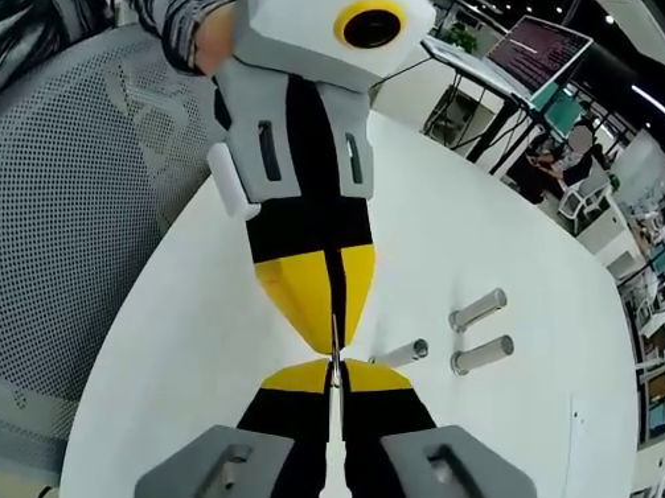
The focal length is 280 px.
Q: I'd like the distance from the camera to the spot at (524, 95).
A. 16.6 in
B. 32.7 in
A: A
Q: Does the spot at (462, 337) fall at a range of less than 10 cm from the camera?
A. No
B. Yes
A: A
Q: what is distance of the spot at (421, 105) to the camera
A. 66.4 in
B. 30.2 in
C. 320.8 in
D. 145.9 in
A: A
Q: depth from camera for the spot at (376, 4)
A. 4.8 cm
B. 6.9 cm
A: B
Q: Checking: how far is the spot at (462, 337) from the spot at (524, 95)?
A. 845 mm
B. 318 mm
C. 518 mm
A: C
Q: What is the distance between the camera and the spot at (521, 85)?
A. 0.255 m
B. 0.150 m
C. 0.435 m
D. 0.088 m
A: C
